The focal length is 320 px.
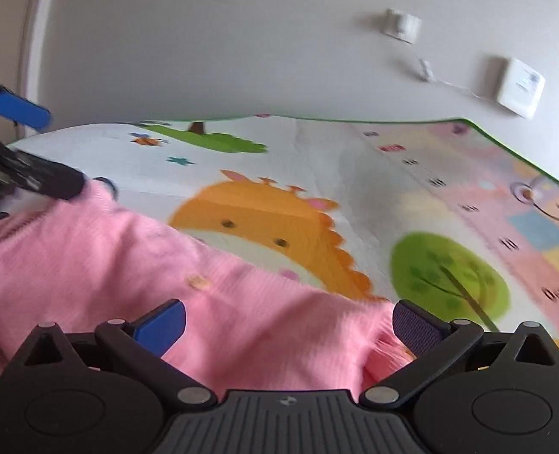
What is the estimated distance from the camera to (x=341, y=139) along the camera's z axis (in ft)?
2.398

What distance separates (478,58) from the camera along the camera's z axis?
685 millimetres

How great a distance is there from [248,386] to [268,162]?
1.575ft

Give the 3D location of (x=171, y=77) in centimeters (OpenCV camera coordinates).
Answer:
(-35.5, -48.8, 92.0)

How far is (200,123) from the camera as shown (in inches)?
30.06

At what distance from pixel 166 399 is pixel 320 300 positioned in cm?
16.6

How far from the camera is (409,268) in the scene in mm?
318

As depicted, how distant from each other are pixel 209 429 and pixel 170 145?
21.29 inches

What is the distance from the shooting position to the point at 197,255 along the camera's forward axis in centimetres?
22.8

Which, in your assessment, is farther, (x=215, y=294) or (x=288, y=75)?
(x=288, y=75)

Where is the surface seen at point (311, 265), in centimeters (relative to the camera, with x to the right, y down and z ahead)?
(3.2, 3.8, 31.6)

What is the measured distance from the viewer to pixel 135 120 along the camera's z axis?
101.0 centimetres

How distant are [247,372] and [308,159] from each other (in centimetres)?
51.3

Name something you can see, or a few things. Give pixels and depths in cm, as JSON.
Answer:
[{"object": "pink garment", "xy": [121, 254], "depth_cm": 19.8}, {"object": "white wall", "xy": [241, 24], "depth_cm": 81.2}, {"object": "small button", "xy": [197, 281], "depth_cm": 19.9}, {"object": "play mat", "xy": [369, 177], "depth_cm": 54.2}]

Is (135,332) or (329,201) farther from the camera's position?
(329,201)

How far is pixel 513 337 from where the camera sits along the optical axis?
0.231 feet

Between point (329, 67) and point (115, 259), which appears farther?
point (329, 67)

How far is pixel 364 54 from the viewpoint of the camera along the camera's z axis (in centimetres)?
77.8
